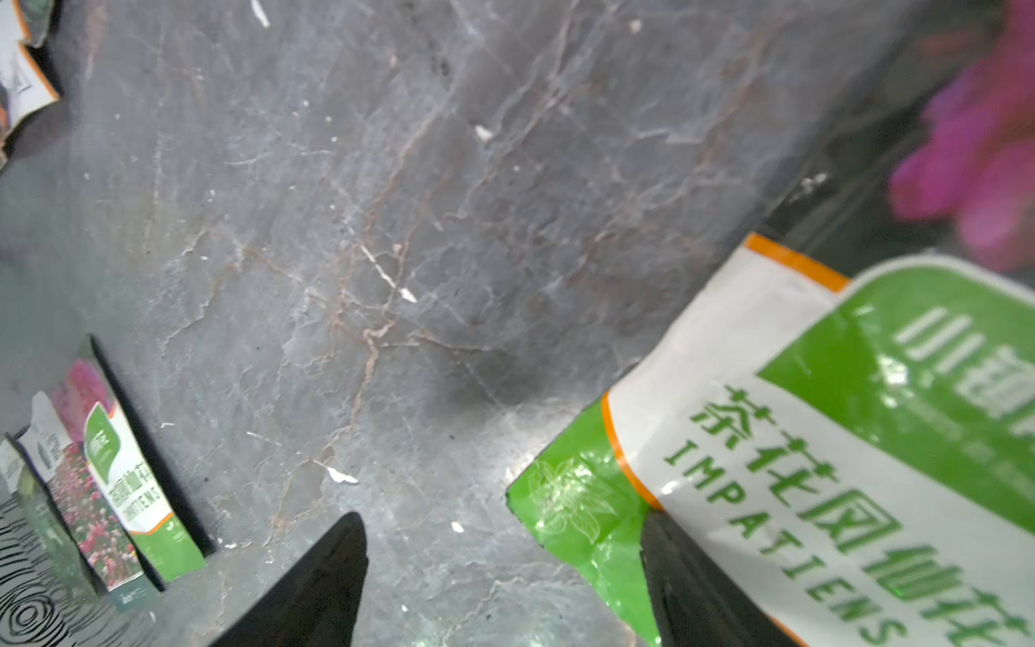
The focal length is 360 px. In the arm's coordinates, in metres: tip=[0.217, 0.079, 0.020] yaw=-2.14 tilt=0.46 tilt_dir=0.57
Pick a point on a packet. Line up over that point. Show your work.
Packet: at (821, 421)
Spot straight below the gripper: (526, 495)
Gap right in the picture ≈ 0.060 m
Gap up in the picture ≈ 0.040 m
Picture right, in the arm's axes = (cos(yaw), sin(yaw)) = (cos(-2.14), sin(-2.14)) = (-0.539, -0.842)
Picture up, in the arm's axes = (-sin(yaw), cos(yaw)) = (0.842, -0.539)
Move = gap right × picture right + gap up × picture up = 0.060 × (-0.539, -0.842) + 0.040 × (0.842, -0.539) = (0.001, -0.072) m
Goal = tip + move = (0.217, 0.079) + (0.001, -0.072) = (0.218, 0.007) m
Distance to move = √(0.001² + (-0.072)²) = 0.072 m
Lined up already (within 0.02 m)? 0.072 ≥ 0.02, so no
